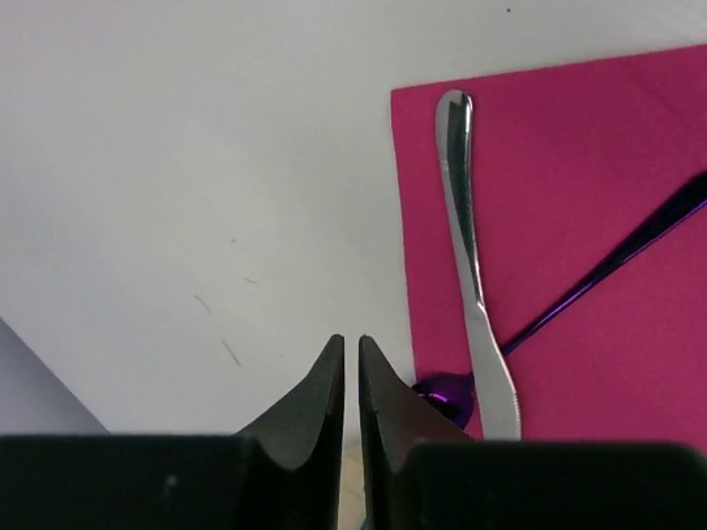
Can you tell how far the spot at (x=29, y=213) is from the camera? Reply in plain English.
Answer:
The distance from the camera to the spot at (x=29, y=213) comes out to 45.3 cm.
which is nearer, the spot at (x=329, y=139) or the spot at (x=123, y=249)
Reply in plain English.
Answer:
Measured from the camera, the closer of the spot at (x=329, y=139) and the spot at (x=123, y=249) is the spot at (x=329, y=139).
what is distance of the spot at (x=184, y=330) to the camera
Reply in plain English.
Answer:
Along the camera's viewing axis, the spot at (x=184, y=330) is 39.6 cm out.
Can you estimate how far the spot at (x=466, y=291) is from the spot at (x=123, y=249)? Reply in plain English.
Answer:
A straight line from the spot at (x=123, y=249) to the spot at (x=466, y=291) would be 27.7 cm long.
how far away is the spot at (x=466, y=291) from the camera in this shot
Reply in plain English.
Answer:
The estimated depth of the spot at (x=466, y=291) from the camera is 26.9 cm.
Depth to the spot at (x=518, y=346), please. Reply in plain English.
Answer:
The z-distance from the camera to the spot at (x=518, y=346) is 26.6 cm.
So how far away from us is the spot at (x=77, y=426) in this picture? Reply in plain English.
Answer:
The camera is separated from the spot at (x=77, y=426) by 50.9 cm.
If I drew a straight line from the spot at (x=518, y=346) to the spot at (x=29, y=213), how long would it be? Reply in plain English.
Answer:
The distance of the spot at (x=518, y=346) from the spot at (x=29, y=213) is about 42.6 cm.
